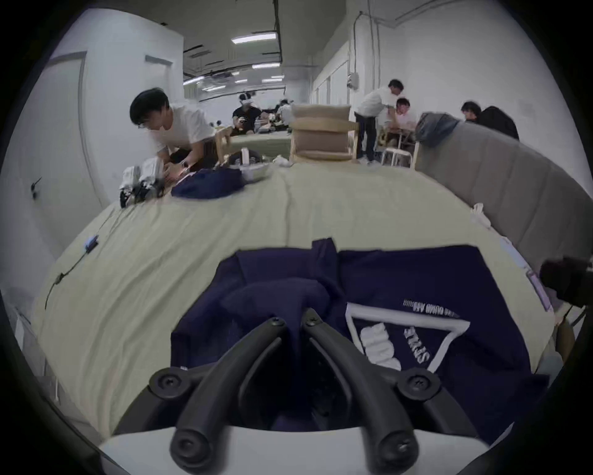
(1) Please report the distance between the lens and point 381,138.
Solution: I'd estimate 239.0 cm.
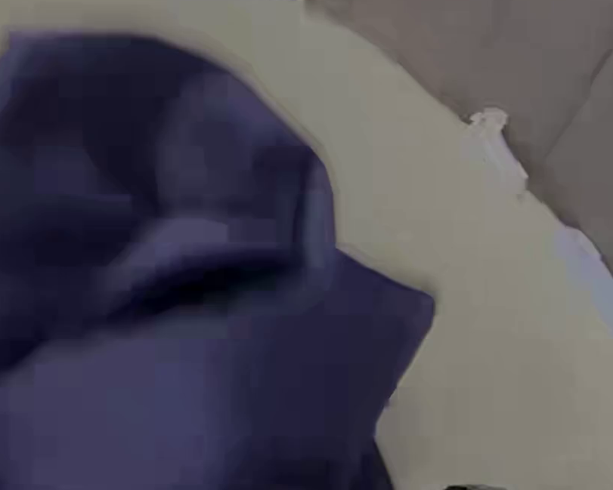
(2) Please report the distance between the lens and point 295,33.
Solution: I'd estimate 64.2 cm.
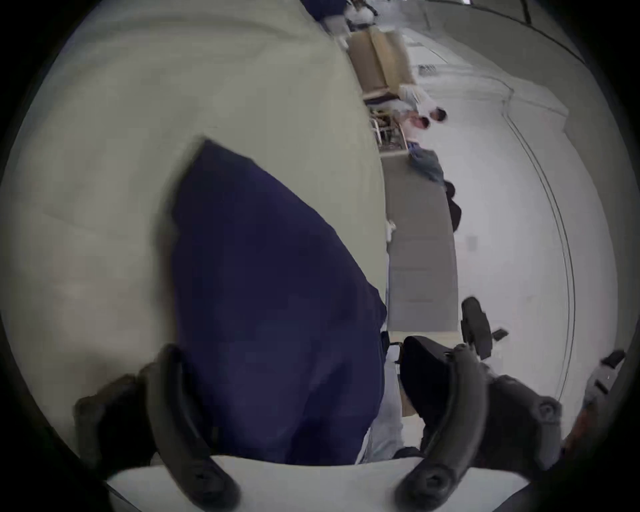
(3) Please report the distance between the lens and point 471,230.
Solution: I'd estimate 188.8 cm.
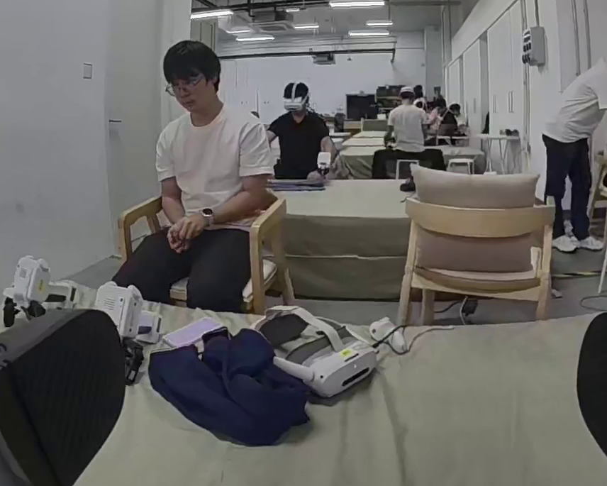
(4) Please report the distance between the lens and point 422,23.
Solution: I'd estimate 687.3 cm.
